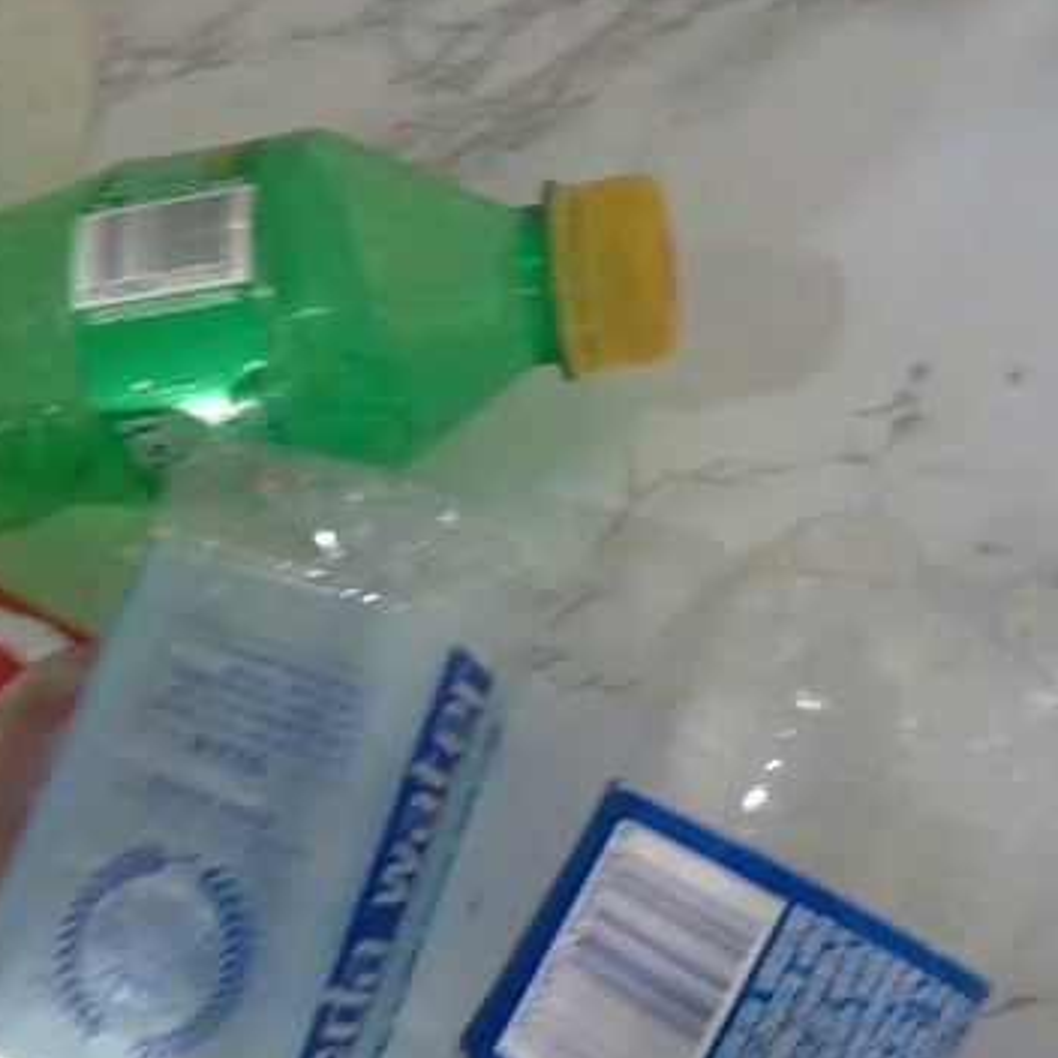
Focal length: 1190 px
A tool is carried from the bottle near x=302, y=293 straight over to the yellow-orange cap near x=611, y=241. Does it head right or left in the picture?
Right.
If a box is put right beside the yellow-orange cap near x=611, y=241 on its right-hand side in the picture, is it horizontally closer to the bottle near x=302, y=293 than the yellow-orange cap near x=611, y=241 is?
No.
